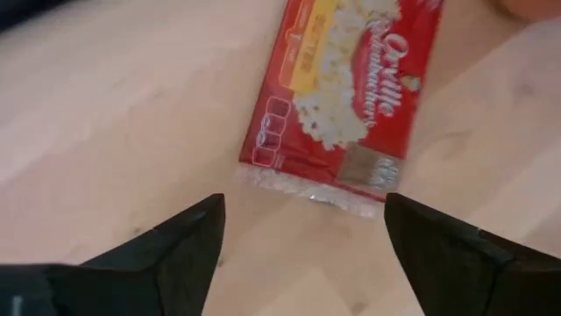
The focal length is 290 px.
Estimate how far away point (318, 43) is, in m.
0.169
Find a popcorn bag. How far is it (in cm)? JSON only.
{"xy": [324, 149], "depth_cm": 17.3}
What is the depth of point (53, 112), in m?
0.150
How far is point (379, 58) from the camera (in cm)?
17.8
